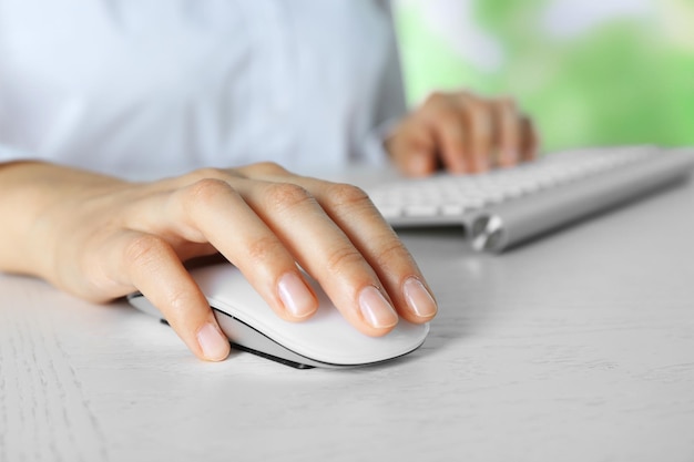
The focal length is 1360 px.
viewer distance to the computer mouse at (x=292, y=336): 0.468 m
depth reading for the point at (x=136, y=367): 0.480 m
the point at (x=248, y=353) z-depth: 0.493 m
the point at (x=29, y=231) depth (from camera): 0.631 m
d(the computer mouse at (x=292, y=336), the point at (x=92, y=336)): 0.097 m
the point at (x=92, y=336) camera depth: 0.523 m
